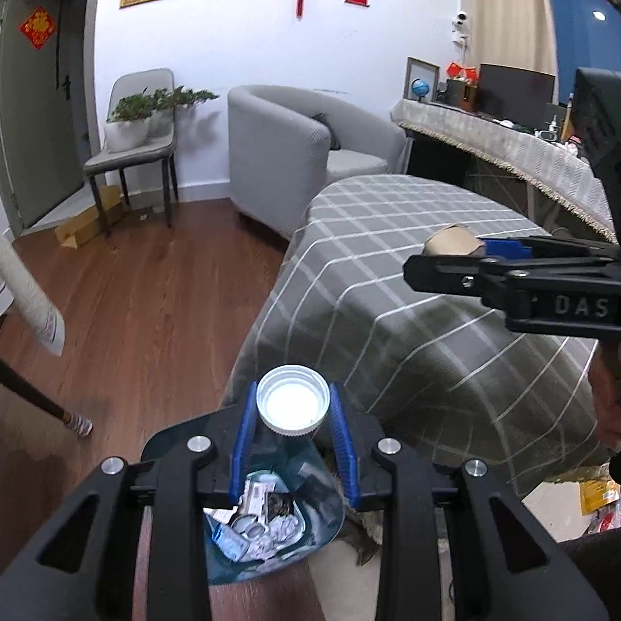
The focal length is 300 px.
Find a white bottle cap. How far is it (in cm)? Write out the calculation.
Position in the image: (294, 404)
Edges: (293, 364), (293, 436)
Size in the image = 436 - 364 = 72 px
Physical size ≈ 3.2 cm
Distance = focal length * physical size / size in the image = 300 * 3.2 / 72 = 13.3 cm
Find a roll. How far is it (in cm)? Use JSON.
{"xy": [452, 242], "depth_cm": 13.3}
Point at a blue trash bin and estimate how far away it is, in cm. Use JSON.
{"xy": [266, 530], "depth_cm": 44.5}
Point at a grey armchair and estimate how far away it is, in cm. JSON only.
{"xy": [295, 154], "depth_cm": 85.5}
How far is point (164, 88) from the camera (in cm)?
103.5
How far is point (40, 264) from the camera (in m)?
1.096
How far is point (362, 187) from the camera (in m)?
0.370
